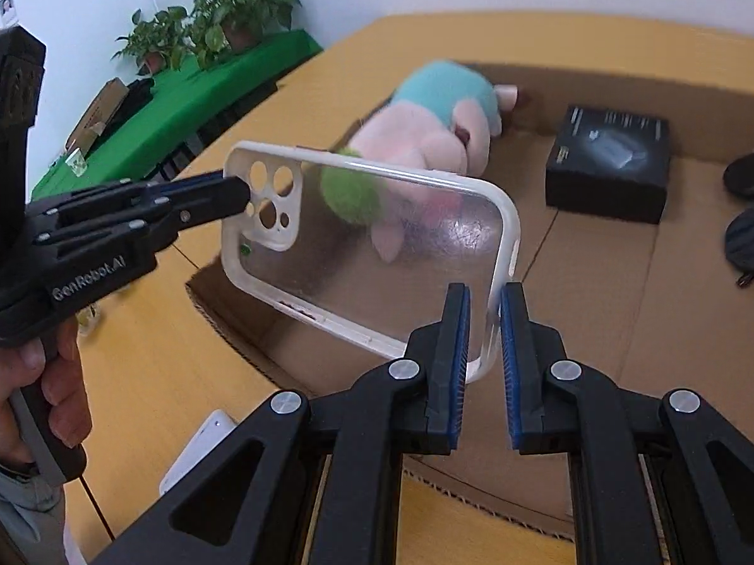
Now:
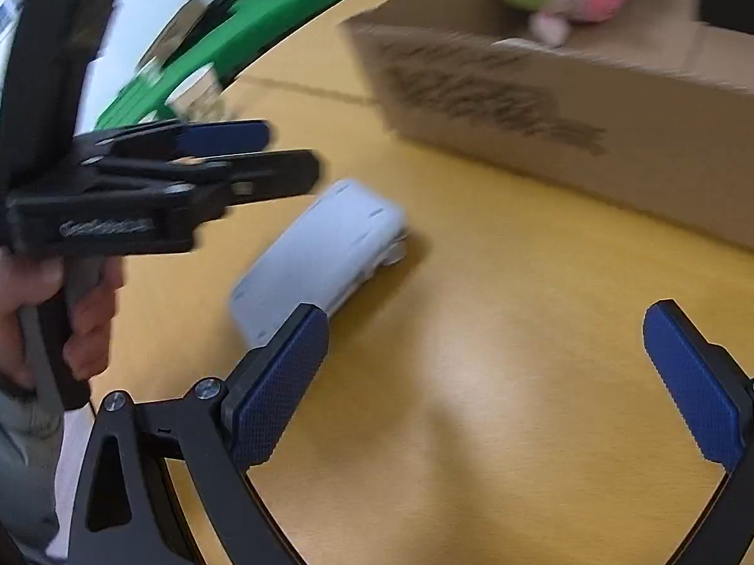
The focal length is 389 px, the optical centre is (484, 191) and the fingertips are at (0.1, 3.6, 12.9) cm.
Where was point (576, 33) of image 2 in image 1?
[410, 243]
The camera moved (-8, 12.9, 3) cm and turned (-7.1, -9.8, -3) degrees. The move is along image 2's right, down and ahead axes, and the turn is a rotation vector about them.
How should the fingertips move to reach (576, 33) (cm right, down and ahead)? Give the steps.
Match in image 1: (410, 243)
Lens distortion: too large to triangulate
Depth: about 30.1 cm
Right of the camera: about 7.7 cm
Down from the camera: about -13.3 cm
From the fingertips = (right, down, depth) - fingertips = (7.7, -13.3, 30.1) - (0.1, 3.6, 12.9) = (7.6, -16.9, 17.2) cm
Between the fingers? no
